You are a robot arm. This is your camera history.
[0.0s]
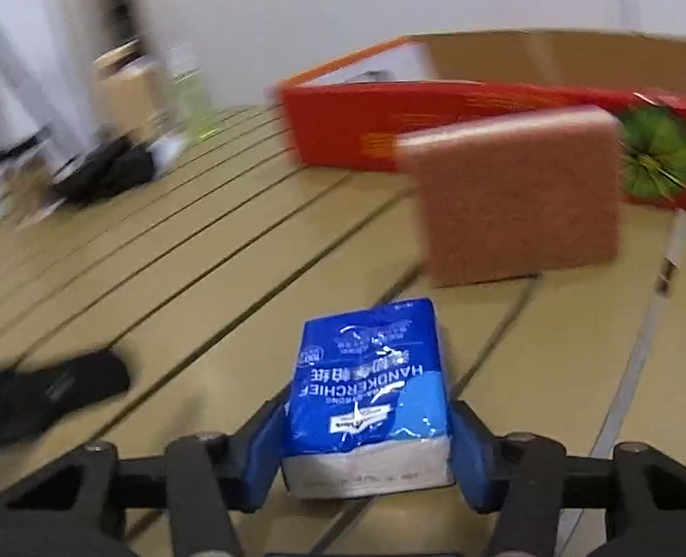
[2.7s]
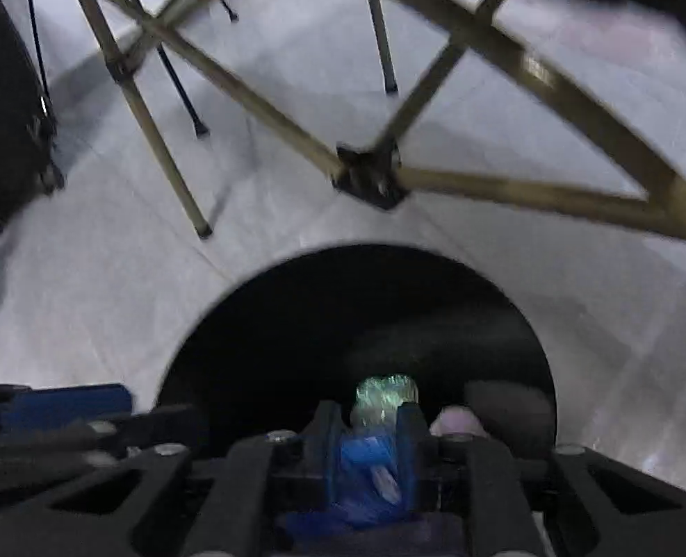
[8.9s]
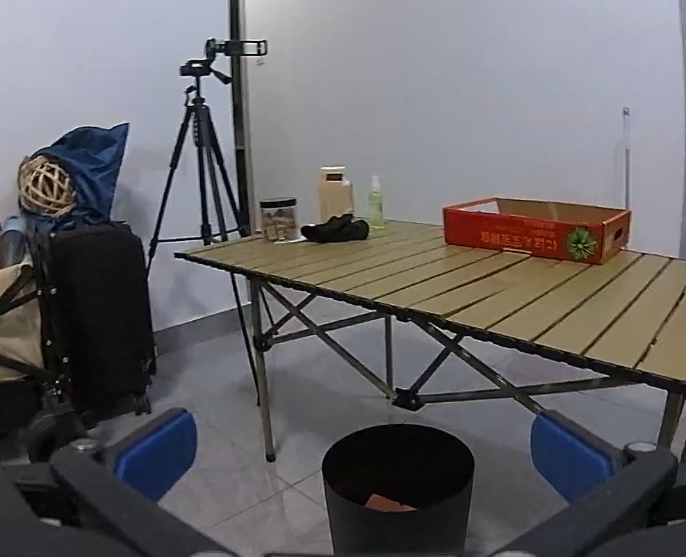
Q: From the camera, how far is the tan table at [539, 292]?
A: 0.683 meters
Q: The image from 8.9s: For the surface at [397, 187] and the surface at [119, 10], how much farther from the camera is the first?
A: 1.264 meters
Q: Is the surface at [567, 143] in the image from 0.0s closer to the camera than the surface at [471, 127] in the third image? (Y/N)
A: Y
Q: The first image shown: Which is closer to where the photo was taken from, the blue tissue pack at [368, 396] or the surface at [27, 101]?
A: the blue tissue pack at [368, 396]
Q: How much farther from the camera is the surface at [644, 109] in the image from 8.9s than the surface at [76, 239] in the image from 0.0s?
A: 1.273 meters
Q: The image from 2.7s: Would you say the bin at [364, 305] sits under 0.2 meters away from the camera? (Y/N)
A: N
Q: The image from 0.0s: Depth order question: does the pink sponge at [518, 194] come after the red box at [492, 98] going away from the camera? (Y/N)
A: N
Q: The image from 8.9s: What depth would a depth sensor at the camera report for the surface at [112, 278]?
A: 1.277 meters
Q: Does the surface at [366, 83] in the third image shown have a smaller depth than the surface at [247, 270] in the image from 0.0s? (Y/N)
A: N
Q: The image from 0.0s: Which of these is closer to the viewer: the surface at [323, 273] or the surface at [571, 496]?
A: the surface at [571, 496]
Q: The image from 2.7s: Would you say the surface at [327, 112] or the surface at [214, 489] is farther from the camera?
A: the surface at [327, 112]
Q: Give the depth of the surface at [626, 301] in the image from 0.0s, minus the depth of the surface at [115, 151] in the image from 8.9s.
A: -1.202 meters
